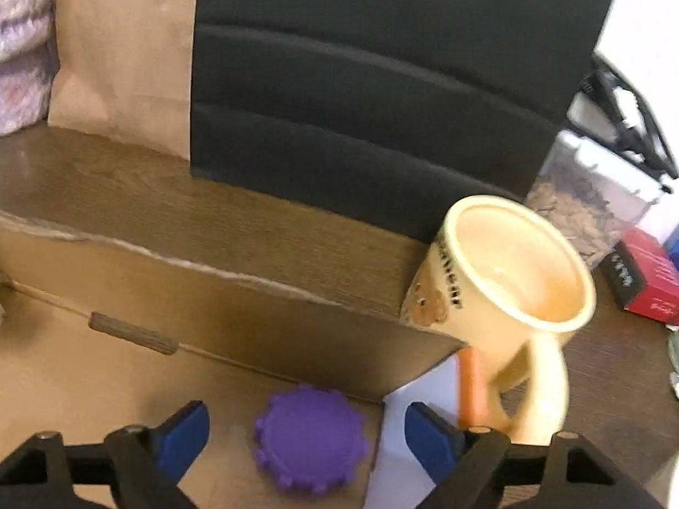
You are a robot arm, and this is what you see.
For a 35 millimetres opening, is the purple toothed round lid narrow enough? no
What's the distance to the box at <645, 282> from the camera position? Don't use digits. two hundred sixty-seven millimetres
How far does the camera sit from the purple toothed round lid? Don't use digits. one hundred seventy-eight millimetres
